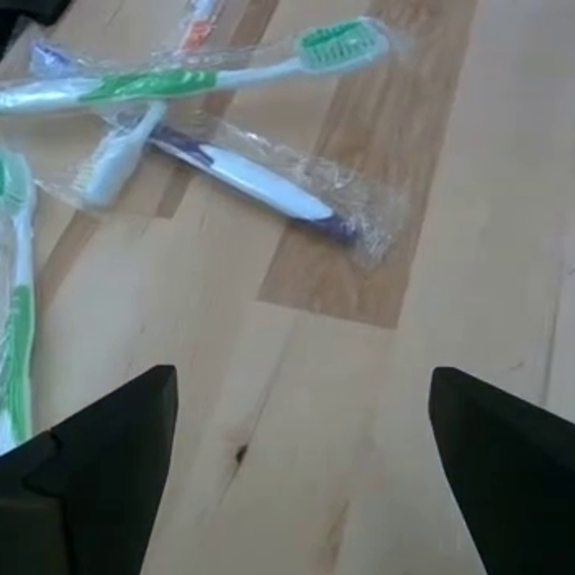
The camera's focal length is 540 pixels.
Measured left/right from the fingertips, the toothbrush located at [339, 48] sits 1.9 centimeters right.
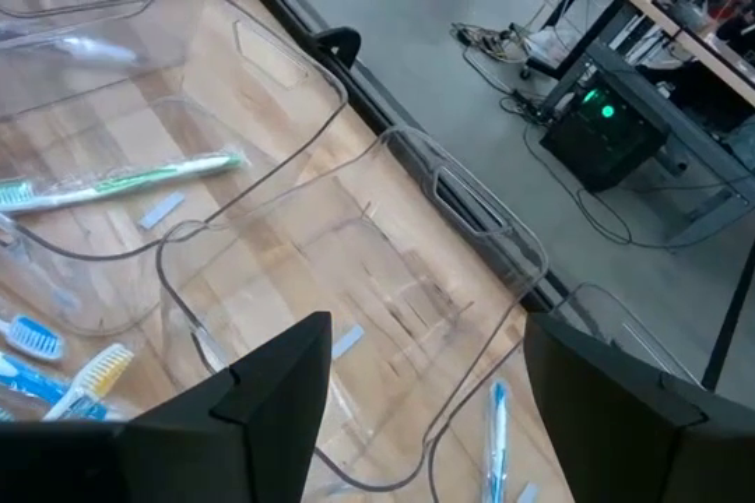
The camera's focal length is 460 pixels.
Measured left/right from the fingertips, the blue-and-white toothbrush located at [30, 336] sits 21.0 centimeters left.
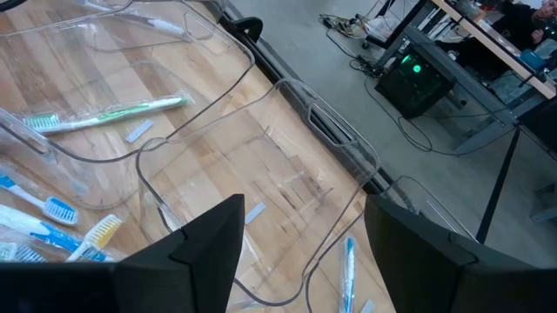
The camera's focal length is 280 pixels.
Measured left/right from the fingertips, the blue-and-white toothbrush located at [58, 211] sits 20.8 centimeters left.
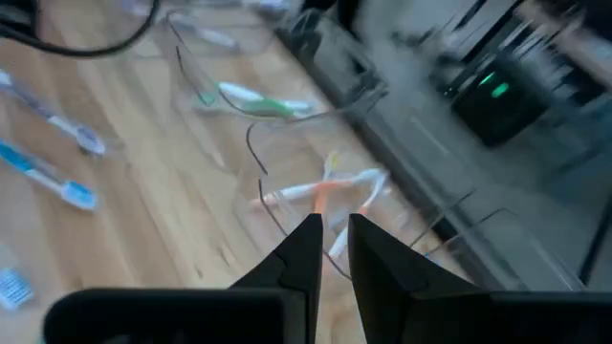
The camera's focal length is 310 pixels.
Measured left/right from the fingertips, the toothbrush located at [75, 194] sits 21.2 centimeters left.
